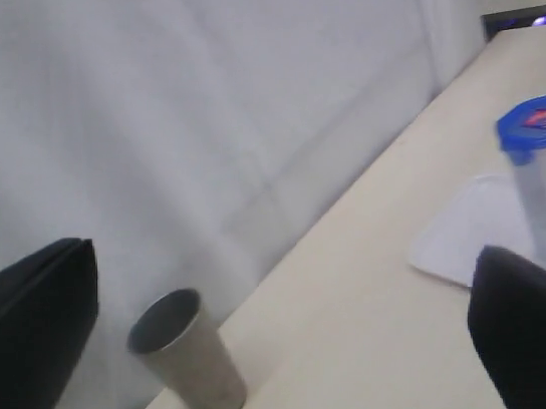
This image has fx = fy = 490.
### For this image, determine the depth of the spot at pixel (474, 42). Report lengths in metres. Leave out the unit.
1.021

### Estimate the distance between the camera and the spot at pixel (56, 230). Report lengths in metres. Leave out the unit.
0.575

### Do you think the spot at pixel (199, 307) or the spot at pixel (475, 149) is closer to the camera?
spot at pixel (199, 307)

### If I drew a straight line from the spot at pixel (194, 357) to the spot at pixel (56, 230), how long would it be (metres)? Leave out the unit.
0.212

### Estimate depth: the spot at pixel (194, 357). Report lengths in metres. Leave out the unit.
0.534

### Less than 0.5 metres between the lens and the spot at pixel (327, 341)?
Nope.

